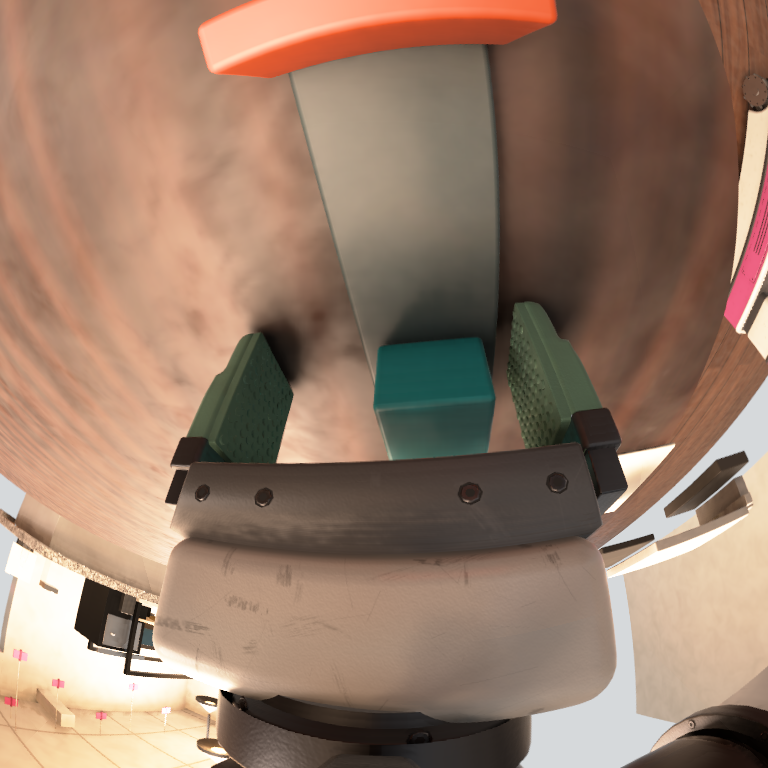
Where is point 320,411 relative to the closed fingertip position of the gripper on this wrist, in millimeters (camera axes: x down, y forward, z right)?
(26, 35, -34)

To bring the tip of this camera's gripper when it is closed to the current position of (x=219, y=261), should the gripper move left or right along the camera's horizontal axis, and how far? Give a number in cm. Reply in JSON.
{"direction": "left", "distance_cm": 6.1}

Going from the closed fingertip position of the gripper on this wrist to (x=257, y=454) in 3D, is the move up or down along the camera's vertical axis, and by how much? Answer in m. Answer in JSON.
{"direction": "down", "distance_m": 0.037}

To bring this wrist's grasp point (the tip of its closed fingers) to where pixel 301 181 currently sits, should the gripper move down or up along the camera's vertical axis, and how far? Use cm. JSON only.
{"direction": "up", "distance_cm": 4.8}

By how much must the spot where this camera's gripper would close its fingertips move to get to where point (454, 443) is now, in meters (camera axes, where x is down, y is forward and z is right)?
(0.033, -0.017, 0.022)

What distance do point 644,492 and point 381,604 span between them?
3.18m

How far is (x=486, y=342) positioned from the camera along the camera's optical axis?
11.8 centimetres

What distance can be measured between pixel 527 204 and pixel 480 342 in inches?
1.96

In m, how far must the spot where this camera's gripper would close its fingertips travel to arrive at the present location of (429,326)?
0.02

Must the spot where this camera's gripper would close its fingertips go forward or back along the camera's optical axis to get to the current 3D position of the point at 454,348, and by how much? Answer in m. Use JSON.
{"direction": "back", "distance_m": 0.018}

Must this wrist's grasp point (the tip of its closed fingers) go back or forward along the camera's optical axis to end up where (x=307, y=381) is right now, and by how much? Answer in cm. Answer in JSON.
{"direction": "forward", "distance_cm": 1.9}

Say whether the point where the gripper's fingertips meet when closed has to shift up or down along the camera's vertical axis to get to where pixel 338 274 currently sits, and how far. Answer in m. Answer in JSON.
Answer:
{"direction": "up", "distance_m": 0.025}

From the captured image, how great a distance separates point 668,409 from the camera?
0.509ft

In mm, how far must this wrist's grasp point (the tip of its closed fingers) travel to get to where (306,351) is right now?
35

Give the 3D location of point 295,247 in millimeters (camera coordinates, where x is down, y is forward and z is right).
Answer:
(-45, 102, -29)

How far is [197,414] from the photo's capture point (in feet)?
0.32

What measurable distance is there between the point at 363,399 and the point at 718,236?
0.584ft

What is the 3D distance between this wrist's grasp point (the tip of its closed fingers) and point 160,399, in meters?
0.14

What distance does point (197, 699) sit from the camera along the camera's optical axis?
2.61m

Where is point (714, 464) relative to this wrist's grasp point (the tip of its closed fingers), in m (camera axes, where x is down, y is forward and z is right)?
(0.079, 0.043, 0.271)
